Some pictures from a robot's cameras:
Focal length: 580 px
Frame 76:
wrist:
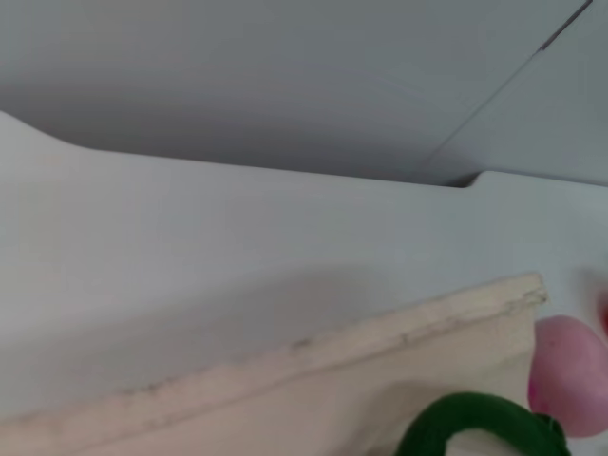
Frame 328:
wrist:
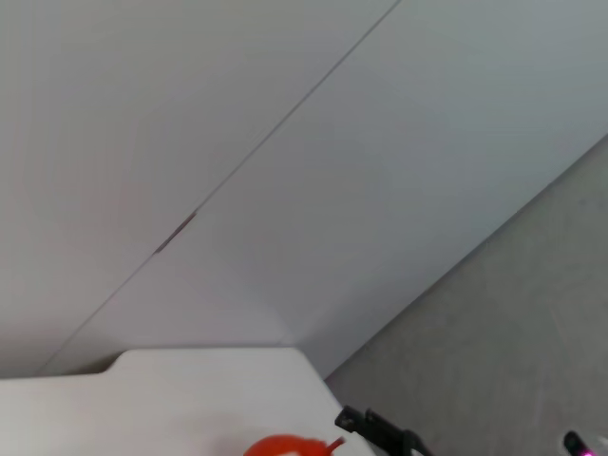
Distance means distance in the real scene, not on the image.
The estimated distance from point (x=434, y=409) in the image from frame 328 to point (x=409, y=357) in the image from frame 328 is 4 in.
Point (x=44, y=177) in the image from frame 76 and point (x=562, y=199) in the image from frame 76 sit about 19 in from each other.
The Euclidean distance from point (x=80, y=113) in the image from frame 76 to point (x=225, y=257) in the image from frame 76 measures 5 in.
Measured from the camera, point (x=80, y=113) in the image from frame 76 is 15 in away.
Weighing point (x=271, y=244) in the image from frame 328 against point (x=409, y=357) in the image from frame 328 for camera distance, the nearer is point (x=271, y=244) in the image from frame 328.
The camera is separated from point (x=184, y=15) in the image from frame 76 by 13 in.
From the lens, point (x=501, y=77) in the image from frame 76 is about 17 in away.
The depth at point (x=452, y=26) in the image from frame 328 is 19 in.
